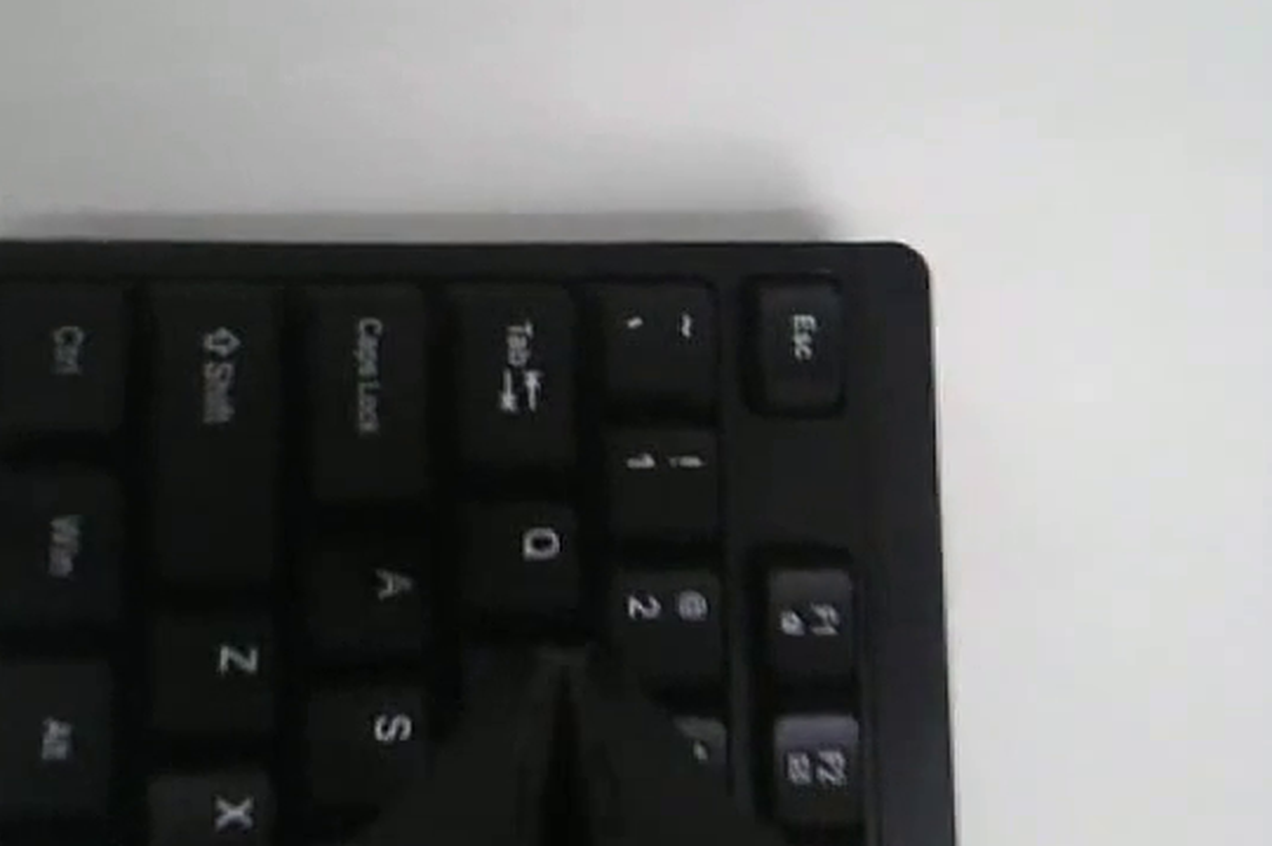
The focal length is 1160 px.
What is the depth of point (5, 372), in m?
0.147
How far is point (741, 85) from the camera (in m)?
0.178
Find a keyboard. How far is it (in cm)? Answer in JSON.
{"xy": [210, 508], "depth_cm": 14.6}
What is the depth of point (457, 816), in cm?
8.1
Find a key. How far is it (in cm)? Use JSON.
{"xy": [367, 332], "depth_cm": 15.0}
